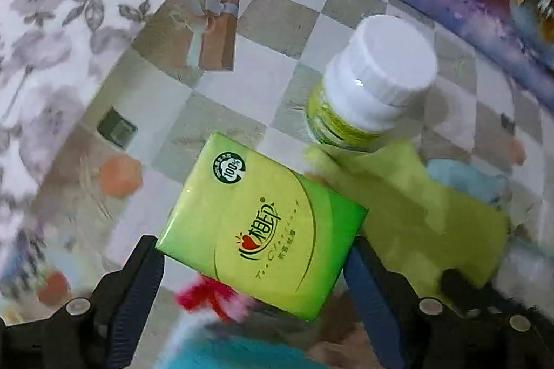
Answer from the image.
Q1. need width of the green tissue pack
Answer in cm. Reply in plain English.
A1. Side to side, the width of the green tissue pack is about 6.0cm.

Q2. The table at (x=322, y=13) or the green tissue pack, farther from camera? Reply in plain English.
A2. Ranking the table and the green tissue pack by depth, the farther comes out as the table.

